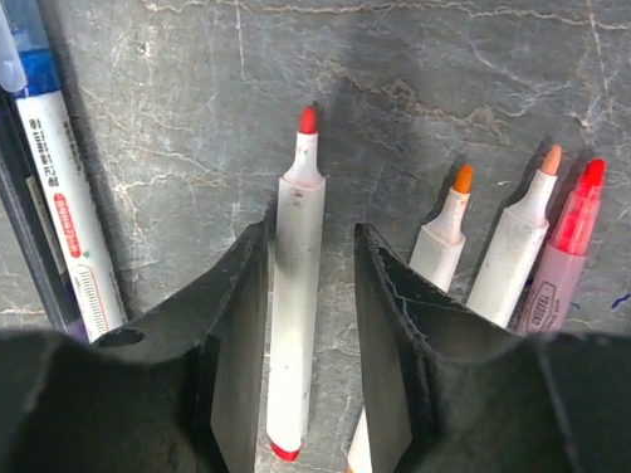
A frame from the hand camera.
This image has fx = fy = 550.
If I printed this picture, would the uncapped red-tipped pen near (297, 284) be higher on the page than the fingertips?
no
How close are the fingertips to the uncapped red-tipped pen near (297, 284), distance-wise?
1.5cm
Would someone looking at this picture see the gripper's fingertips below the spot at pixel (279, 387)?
no
